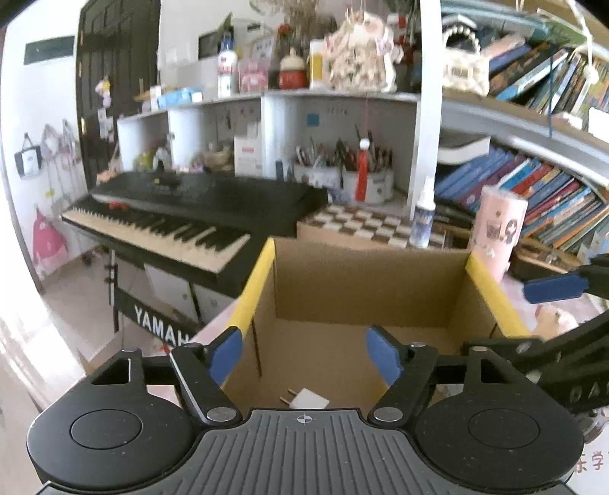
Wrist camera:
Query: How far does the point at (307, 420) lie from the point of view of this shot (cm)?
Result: 5.8 cm
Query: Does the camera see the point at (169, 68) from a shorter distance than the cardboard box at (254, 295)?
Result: No
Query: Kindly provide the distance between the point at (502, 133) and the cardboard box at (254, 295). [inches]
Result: 28.1 in
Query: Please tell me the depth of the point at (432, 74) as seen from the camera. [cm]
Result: 40.5 cm
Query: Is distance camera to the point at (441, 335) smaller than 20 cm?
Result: No
